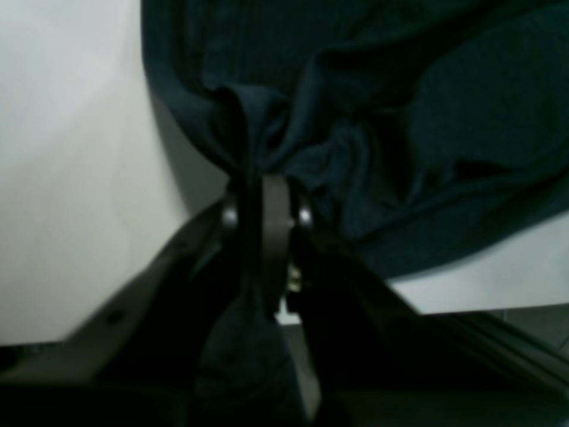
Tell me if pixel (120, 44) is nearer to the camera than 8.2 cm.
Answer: no
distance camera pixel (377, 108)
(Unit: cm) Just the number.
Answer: 15.9
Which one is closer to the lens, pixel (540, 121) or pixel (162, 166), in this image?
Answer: pixel (162, 166)
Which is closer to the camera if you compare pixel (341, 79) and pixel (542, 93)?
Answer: pixel (341, 79)
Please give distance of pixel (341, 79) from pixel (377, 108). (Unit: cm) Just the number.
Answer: 2.2
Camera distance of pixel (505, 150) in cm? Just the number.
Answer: 17.5
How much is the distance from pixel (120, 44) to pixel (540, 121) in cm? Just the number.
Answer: 21.4
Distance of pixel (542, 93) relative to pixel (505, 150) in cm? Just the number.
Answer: 3.6
